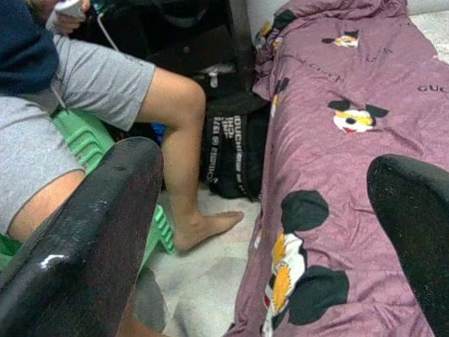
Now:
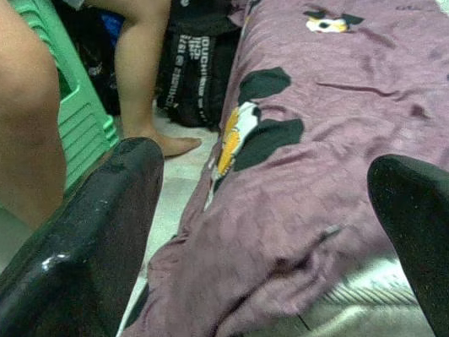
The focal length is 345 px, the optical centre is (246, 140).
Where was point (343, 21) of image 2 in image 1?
[368, 113]
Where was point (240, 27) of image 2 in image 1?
[268, 102]
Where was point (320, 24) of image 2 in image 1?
[346, 120]
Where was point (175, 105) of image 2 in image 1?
[215, 180]
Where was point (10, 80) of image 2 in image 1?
hidden
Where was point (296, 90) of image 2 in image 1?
[335, 222]
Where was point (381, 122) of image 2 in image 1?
hidden
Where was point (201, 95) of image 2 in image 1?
[238, 171]
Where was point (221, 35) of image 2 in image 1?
[251, 111]
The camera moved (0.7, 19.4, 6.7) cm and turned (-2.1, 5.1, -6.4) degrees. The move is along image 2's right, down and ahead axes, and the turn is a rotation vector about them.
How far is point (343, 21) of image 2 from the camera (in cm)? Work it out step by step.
In image 1: (368, 113)
Lens distortion: small
Corrected for the turn = (368, 113) rotated by (2.1, -5.1, 6.4) degrees = (338, 113)
Shift in y = 113 - 21 = 92 px
Pixels from centre = 113 - 140 = -27 px
Depth = (focal length * move down - pixels from centre * move ahead) / shift = (345 * 19.4 - (-27) * 6.7) / 92 = (6693 - (-180.9)) / 92 = 6873.9 / 92 = 74.7 cm
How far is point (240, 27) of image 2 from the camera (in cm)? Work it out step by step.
In image 1: (268, 102)
Lens distortion: small
Corrected for the turn = (268, 102) rotated by (2.1, -5.1, 6.4) degrees = (242, 90)
Shift in y = 90 - 27 = 63 px
Pixels from centre = 90 - 140 = -50 px
Depth = (focal length * move down - pixels from centre * move ahead) / shift = (345 * 19.4 - (-50) * 6.7) / 63 = (6693 - (-335)) / 63 = 7028 / 63 = 111.6 cm
